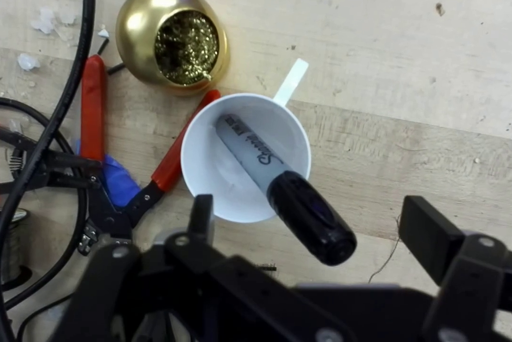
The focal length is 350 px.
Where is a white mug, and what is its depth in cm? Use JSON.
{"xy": [196, 163], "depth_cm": 21.9}
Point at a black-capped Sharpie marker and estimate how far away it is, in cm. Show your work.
Position in the image: (278, 182)
Opposite edges: (268, 202), (299, 174)
Apparent span = √((299 − 268)² + (202 − 174)²) = 42 px
Real span ≈ 2.1 cm
Distance from the camera = focal length × real span ÷ apparent span = 350 × 2.1 ÷ 42 = 17.5 cm
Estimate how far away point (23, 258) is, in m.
0.308
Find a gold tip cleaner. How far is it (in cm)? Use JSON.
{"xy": [145, 52], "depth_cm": 20.8}
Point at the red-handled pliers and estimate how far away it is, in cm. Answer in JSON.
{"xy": [115, 218], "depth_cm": 28.3}
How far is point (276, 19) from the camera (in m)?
0.258
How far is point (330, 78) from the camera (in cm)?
26.1
